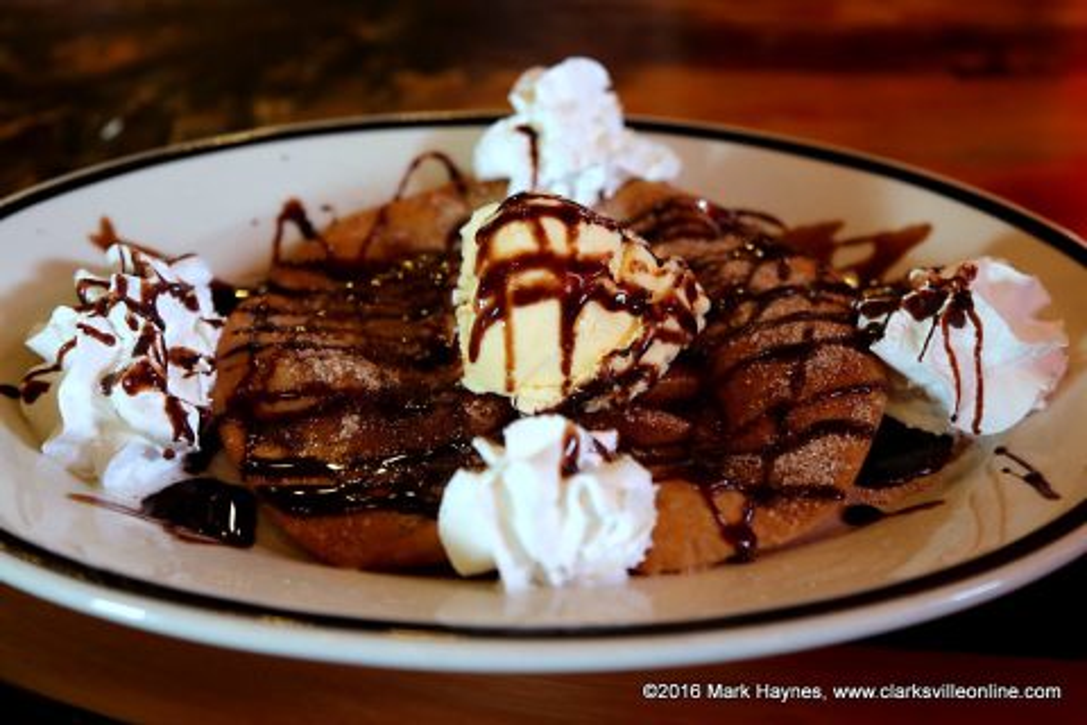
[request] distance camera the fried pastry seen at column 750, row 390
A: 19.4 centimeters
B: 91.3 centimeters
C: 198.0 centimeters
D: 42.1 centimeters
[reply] D: 42.1 centimeters
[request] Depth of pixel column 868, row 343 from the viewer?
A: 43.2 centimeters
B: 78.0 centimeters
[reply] A: 43.2 centimeters
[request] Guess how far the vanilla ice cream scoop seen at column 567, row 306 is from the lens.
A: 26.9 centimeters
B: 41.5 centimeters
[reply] B: 41.5 centimeters
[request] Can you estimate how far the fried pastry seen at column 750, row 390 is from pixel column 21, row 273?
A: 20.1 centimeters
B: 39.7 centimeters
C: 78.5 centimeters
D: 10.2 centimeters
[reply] A: 20.1 centimeters
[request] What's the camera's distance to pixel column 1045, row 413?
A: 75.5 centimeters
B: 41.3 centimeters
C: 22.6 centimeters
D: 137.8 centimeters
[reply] B: 41.3 centimeters
